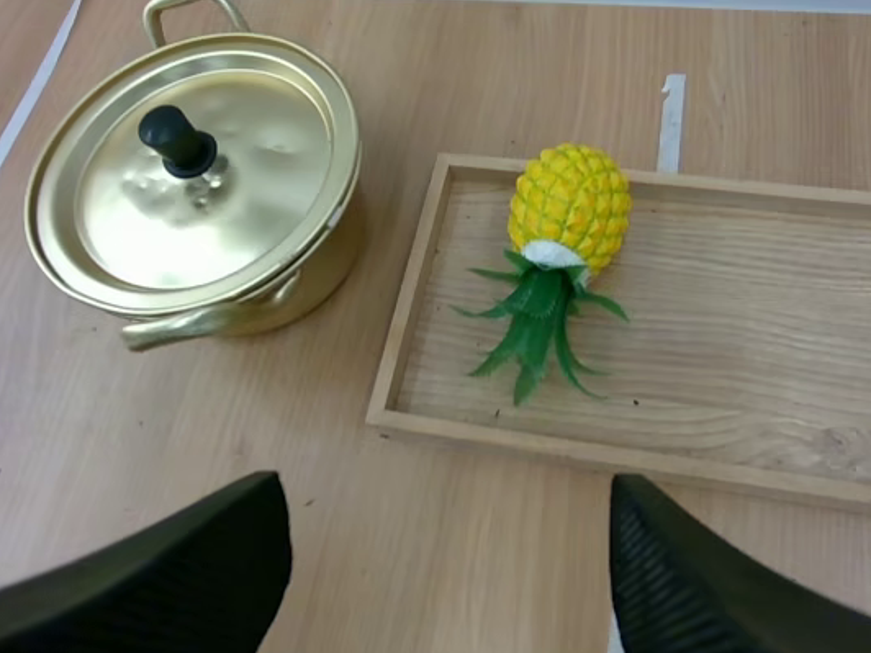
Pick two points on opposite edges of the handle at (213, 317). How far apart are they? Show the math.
Physical span ~ 7.3 cm
Edge pixels: (126, 344), (292, 293)
Span in the image = sqrt((292 - 126)**2 + (344 - 293)**2) = 174 px
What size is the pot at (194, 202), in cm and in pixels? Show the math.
Physical span ~ 16.5 cm
Edge pixels: (120, 314), (310, 52)
Span in the image = sqrt((310 - 120)**2 + (314 - 52)**2) = 324 px
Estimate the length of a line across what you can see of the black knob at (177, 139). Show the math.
Physical span ~ 2.1 cm
Edge pixels: (162, 158), (190, 124)
Span in the image = sqrt((190 - 162)**2 + (158 - 124)**2) = 44 px
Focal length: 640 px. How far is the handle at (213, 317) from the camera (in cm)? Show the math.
Distance = focal length * physical span / span in the image = 640 * 7.3 / 174 = 26.9 cm
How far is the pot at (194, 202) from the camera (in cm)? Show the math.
Distance = focal length * physical span / span in the image = 640 * 16.5 / 324 = 32.6 cm
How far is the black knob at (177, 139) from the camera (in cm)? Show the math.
Distance = focal length * physical span / span in the image = 640 * 2.1 / 44 = 30.5 cm
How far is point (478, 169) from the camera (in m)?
0.358
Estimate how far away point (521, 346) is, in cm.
28.7
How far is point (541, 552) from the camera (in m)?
0.299
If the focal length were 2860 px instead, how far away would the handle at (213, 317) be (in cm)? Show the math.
Distance = focal length * physical span / span in the image = 2860 * 7.3 / 174 = 120.0 cm
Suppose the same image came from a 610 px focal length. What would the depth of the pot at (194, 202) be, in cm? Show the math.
Distance = focal length * physical span / span in the image = 610 * 16.5 / 324 = 31.1 cm
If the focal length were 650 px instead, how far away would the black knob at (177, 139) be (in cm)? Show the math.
Distance = focal length * physical span / span in the image = 650 * 2.1 / 44 = 31.0 cm
